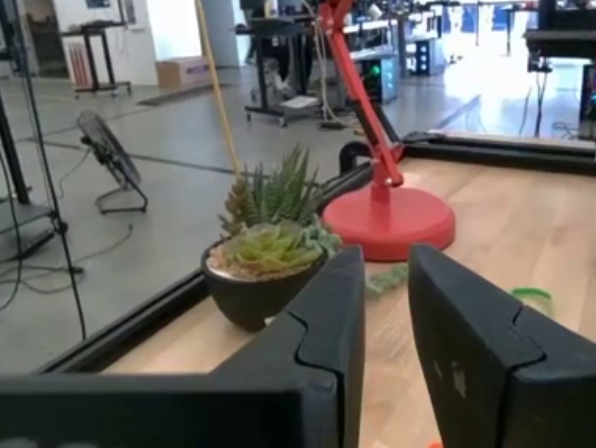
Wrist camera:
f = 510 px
Prompt: In this wrist-cam shot, is the small potted plant near column 274, row 249 on the left or the right side of the fingers?
A. left B. right
Response: A.

Prompt: In gripper-forward terms, how far away is the small potted plant near column 274, row 249 from the tips?
A. 48 cm B. 34 cm C. 24 cm
Response: C.

